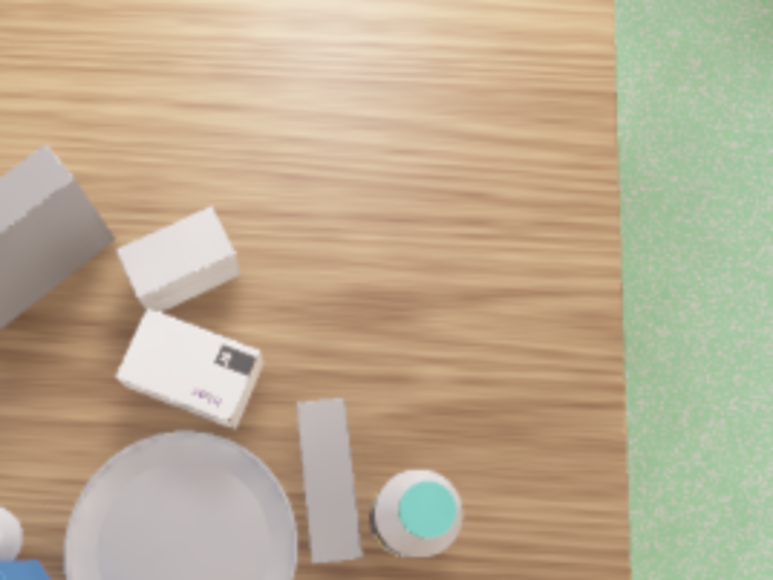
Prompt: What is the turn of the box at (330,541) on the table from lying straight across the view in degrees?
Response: 83°

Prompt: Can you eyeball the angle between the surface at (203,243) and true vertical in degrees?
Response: 90°

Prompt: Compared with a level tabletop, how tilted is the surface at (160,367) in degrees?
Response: 0°

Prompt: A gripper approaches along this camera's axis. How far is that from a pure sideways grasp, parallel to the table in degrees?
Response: 72°

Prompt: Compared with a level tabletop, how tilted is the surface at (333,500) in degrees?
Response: 0°

